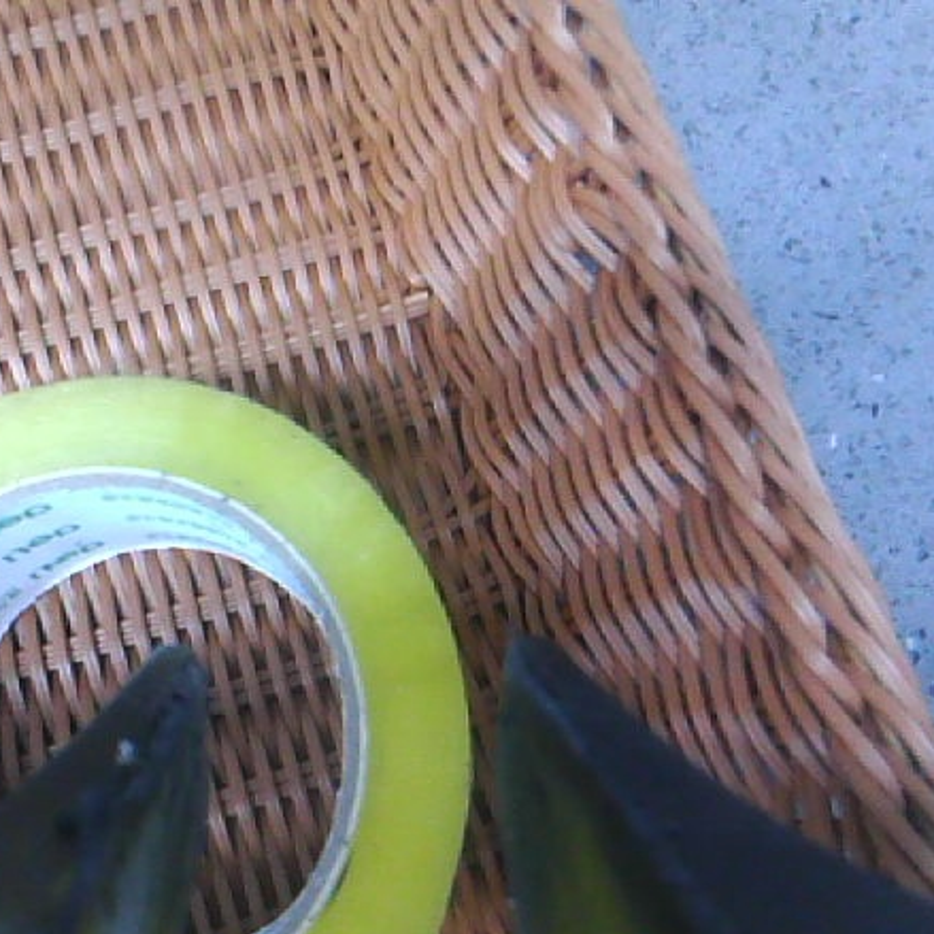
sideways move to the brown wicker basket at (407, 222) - right: 1.6 centimetres
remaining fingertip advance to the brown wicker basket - 12.7 centimetres
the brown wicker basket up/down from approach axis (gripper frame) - up: 4.3 centimetres
